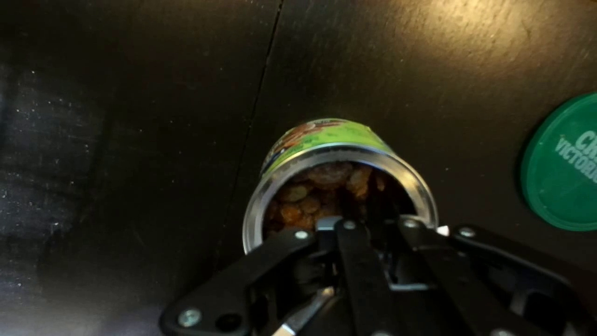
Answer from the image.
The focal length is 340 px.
<question>Give the depth of the can @ (326, 135) relative to the camera. [inches] A rough figure will do.</question>
<answer>6 inches.</answer>
<question>I need to know if the spot at pixel (250, 152) is closer than 10 inches to the camera. (yes/no)</question>
<answer>Yes.</answer>
<question>Does the spot at pixel (421, 191) lie farther from the camera than the spot at pixel (4, 56)? (yes/no)</question>
<answer>No.</answer>
<question>What's the depth of the spot at pixel (335, 95) in this frame? [inches] A rough figure will do.</question>
<answer>7 inches.</answer>
<question>Give me the depth of the spot at pixel (229, 241). [inches] A rough figure will do.</question>
<answer>9 inches.</answer>
<question>Range to the spot at pixel (98, 130)? [inches] A rough figure will do.</question>
<answer>8 inches.</answer>
<question>please estimate depth for the spot at pixel (463, 155)
[inches] A rough figure will do.</question>
<answer>8 inches.</answer>
